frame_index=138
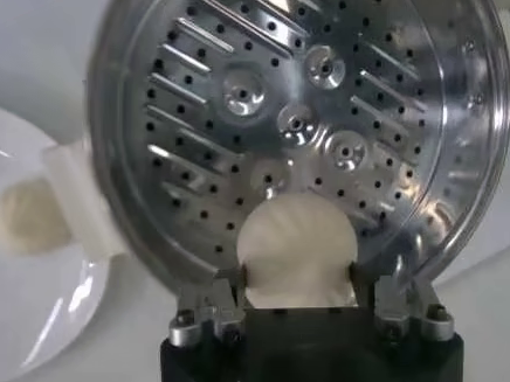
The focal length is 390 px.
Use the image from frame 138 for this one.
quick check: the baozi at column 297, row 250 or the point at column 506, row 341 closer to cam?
the baozi at column 297, row 250
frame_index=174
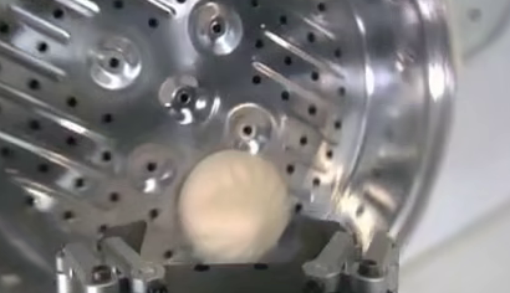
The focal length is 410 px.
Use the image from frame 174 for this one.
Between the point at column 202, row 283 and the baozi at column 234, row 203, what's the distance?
approx. 3.6 inches
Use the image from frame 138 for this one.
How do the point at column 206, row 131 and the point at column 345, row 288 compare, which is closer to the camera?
the point at column 345, row 288
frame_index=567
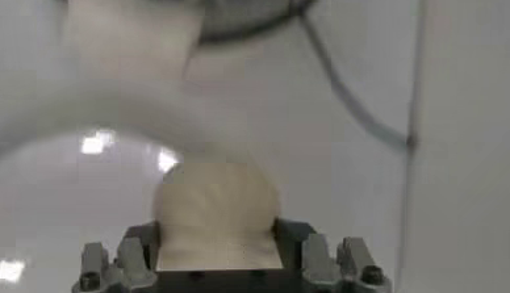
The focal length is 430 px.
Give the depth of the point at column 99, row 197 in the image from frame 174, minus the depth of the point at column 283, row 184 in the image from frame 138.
-2.7 inches
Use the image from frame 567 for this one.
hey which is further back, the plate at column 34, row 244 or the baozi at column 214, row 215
the plate
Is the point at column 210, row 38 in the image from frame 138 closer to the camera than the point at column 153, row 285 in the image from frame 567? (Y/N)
N
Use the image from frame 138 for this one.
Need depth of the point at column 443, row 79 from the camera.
approx. 12.8 inches
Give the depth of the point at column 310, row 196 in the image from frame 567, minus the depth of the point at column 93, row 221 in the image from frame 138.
9.3 inches
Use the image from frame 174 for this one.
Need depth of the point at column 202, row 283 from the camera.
approx. 6.1 inches
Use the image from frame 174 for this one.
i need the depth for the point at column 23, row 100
approx. 9.5 inches
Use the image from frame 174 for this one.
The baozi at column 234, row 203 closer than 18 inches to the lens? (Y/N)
Y
